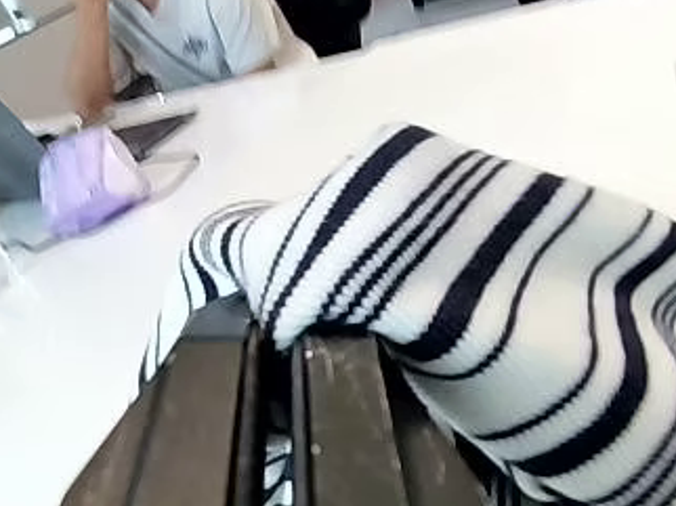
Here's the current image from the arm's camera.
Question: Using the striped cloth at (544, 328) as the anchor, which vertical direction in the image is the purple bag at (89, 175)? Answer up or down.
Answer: up

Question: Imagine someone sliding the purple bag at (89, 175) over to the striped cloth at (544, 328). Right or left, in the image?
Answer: right

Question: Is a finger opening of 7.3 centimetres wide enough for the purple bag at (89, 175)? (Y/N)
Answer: N.

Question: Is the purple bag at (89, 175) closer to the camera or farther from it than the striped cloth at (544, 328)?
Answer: farther

